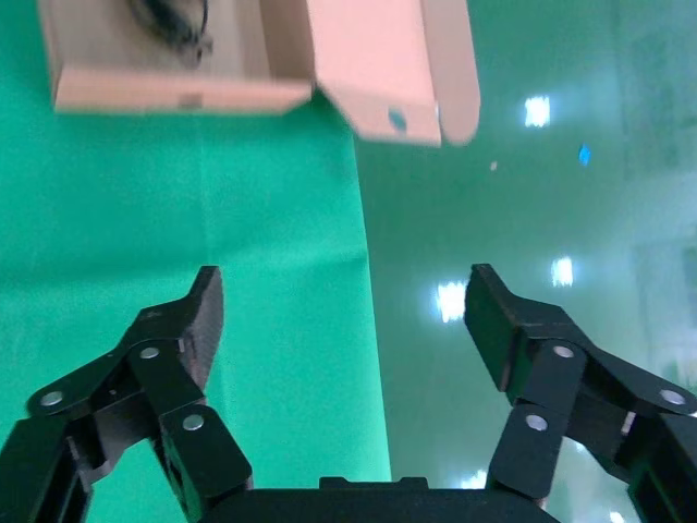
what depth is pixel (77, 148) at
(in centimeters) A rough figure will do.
about 30 cm
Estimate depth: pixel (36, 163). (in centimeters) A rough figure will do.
about 28 cm
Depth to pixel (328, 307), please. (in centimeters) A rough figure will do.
about 40 cm
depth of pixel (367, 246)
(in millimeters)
about 430 mm
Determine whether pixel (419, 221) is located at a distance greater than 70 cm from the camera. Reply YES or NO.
NO
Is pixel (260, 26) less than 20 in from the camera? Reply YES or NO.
YES
